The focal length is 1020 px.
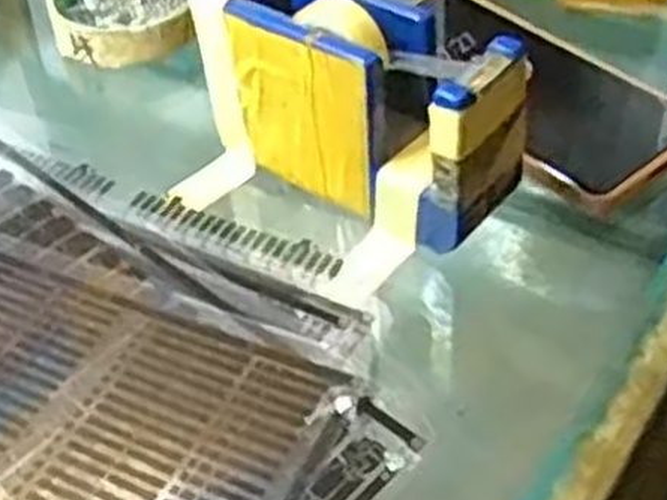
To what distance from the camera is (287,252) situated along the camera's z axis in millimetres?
421

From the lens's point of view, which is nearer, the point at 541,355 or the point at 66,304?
the point at 66,304

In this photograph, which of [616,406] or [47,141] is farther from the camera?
[47,141]

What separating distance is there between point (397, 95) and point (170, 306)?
12.3cm

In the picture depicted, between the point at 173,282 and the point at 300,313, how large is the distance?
5.5 centimetres

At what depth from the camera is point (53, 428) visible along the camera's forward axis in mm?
361

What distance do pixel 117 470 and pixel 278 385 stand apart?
63 millimetres

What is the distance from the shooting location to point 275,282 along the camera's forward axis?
405mm

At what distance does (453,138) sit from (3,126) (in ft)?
0.80

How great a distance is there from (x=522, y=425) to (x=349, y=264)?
0.20m

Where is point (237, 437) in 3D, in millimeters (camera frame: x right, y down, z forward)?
(-33, 65, 354)

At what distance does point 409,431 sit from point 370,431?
1.3 cm

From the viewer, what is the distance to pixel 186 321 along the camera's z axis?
393mm

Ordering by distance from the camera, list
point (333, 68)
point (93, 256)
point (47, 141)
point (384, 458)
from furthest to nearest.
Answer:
point (47, 141)
point (93, 256)
point (333, 68)
point (384, 458)

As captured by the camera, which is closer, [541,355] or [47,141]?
[47,141]

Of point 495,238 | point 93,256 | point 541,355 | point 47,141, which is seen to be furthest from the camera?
point 541,355

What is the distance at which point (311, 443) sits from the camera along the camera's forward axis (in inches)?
13.76

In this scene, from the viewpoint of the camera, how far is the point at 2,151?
47.5cm

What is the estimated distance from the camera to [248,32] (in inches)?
15.93

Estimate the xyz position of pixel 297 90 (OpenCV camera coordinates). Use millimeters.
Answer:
(-14, -64, 407)

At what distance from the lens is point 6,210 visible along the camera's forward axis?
44.8 centimetres

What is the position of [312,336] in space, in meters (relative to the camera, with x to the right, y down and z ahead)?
(-0.008, 0.032, 0.383)

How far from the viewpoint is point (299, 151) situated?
430 millimetres
